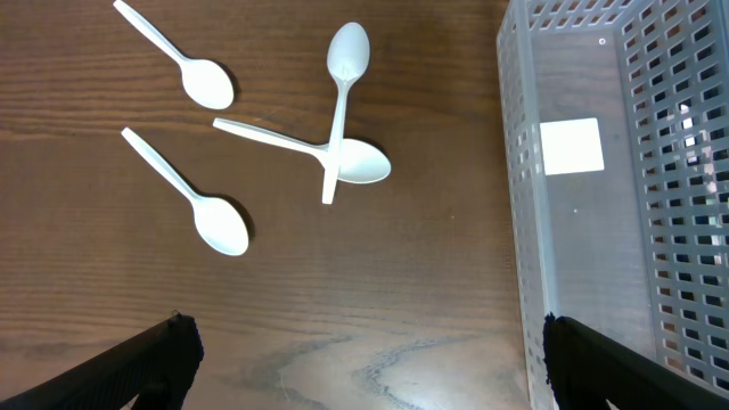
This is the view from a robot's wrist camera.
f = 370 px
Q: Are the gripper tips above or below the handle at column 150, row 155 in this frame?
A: The gripper tips appear below the handle at column 150, row 155 in the frame.
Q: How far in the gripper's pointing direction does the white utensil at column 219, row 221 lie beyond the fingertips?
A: The gripper's remaining advance to be level with the white utensil at column 219, row 221 is 21.0 cm.
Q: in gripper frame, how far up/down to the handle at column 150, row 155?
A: The TCP, moving up or down in the gripper frame to center on the handle at column 150, row 155, needs to go 3.5 cm down.
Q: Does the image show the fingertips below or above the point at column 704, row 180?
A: In the image, the fingertips are below the point at column 704, row 180.
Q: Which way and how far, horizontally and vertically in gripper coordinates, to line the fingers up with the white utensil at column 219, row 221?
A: In the gripper frame, pointing the fingers straight at the white utensil at column 219, row 221 calls for a shift of 12.8 cm left and 8.1 cm down.
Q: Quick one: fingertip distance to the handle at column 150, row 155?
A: The separation between the fingertips and the handle at column 150, row 155 measures 32.2 cm.
